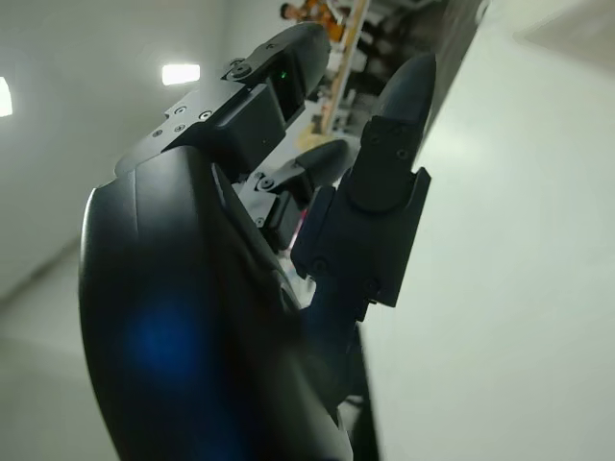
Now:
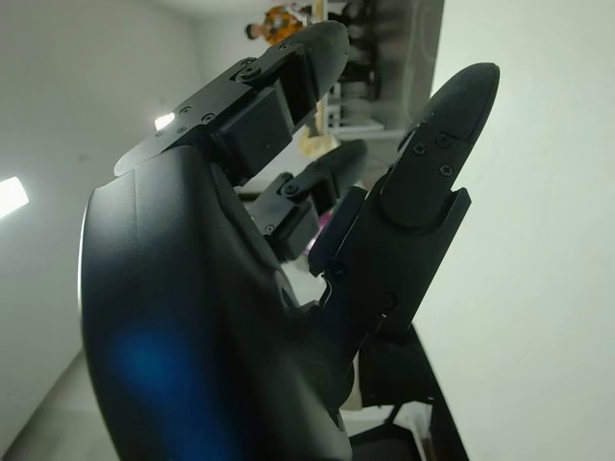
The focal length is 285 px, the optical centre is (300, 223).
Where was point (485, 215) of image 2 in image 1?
[452, 239]
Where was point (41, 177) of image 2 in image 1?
[29, 96]
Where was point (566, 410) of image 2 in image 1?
[477, 421]
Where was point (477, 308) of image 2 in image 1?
[423, 320]
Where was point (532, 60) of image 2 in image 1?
[528, 111]
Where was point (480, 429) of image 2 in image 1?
[399, 429]
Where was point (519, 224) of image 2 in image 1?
[478, 252]
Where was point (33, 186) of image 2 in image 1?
[18, 104]
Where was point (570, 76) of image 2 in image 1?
[555, 132]
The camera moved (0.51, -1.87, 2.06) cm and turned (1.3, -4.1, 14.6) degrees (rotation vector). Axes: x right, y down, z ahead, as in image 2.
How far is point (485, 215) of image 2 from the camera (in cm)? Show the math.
In image 1: (452, 239)
Lens distortion: small
Corrected for the turn = (452, 239) rotated by (-1.3, 4.1, -14.6) degrees = (479, 203)
Shift in y = 203 - 215 = -12 px
Pixels from centre = 203 - 223 = -20 px
Depth = (focal length * move down - pixels from centre * move ahead) / shift = (285 * (-1.87) - (-20) * 2.06) / (-12) = (-532.95 - (-41.2)) / (-12) = -491.75 / (-12) = 41.0 cm
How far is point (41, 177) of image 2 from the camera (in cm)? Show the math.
In image 1: (29, 96)
Lens distortion: small
Corrected for the turn = (29, 96) rotated by (-1.3, 4.1, -14.6) degrees = (47, 176)
Shift in x = 47 - 41 = 6 px, too small to triangulate
Depth by eye: about 261.9 cm
